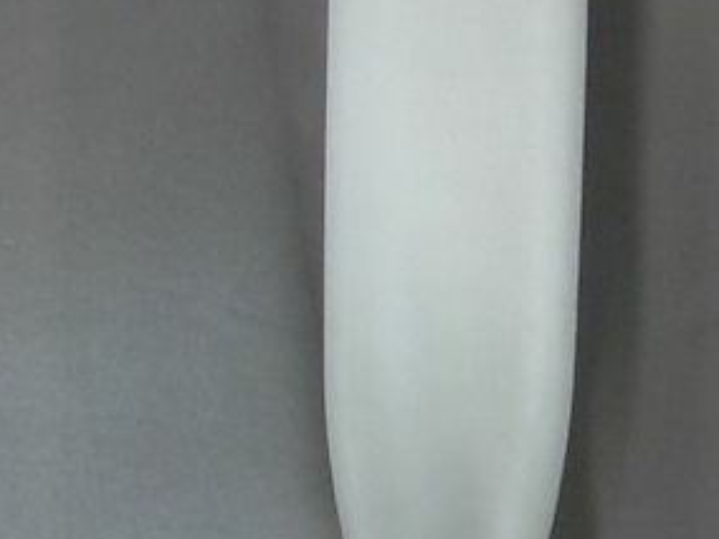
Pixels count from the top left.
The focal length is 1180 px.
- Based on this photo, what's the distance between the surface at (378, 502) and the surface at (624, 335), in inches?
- I'd say 3.0 inches.
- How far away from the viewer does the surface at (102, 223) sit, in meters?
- The surface at (102, 223) sits about 0.229 meters away.
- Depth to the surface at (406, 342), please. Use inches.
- Roughly 6.7 inches.
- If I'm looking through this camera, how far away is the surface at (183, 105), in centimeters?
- About 22.9 centimeters.
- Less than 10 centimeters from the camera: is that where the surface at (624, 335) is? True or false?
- false
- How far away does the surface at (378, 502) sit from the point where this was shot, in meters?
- Its depth is about 0.170 meters.
